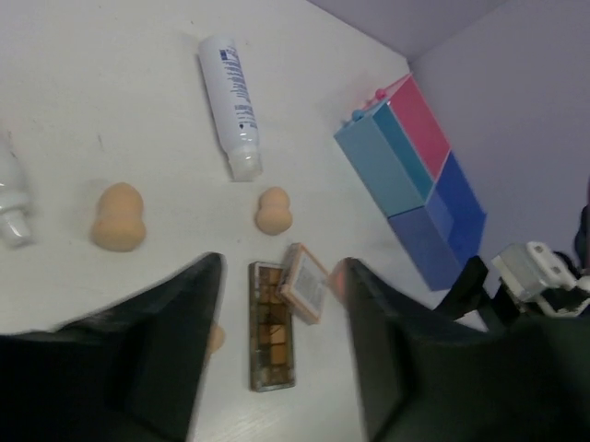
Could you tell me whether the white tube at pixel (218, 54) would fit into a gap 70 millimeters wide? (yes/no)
yes

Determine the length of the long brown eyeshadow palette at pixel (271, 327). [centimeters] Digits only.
12.9

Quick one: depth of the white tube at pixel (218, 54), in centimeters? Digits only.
38.9

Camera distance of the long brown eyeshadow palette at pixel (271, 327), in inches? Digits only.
15.0

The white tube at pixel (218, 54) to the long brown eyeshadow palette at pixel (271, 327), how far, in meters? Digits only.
0.298

